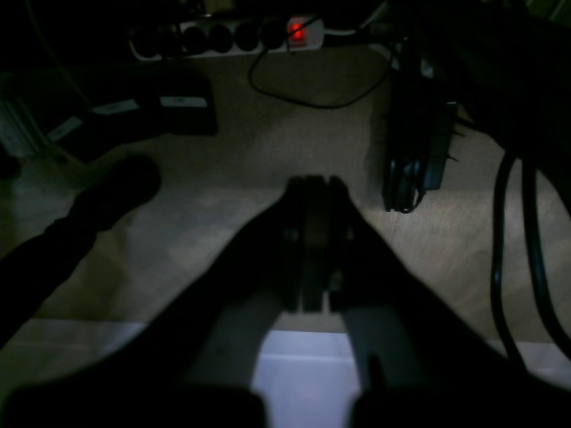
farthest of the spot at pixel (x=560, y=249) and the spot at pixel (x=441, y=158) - The spot at pixel (x=560, y=249).
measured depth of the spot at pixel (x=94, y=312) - 1260 mm.
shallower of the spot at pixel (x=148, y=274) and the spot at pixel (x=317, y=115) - The spot at pixel (x=317, y=115).
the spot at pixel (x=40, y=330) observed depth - 1275 mm.
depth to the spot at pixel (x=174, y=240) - 966 mm.
